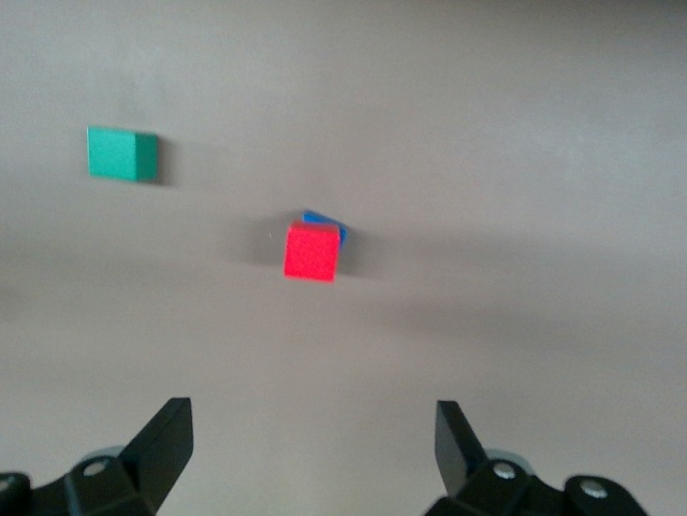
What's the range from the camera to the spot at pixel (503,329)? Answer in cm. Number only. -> 52.9
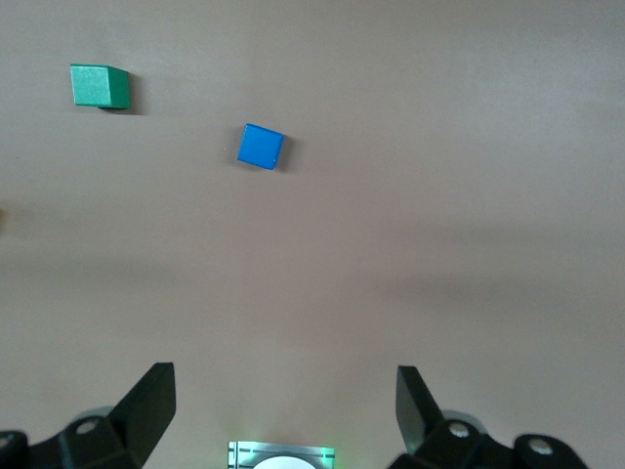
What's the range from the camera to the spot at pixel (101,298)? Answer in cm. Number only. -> 61.1
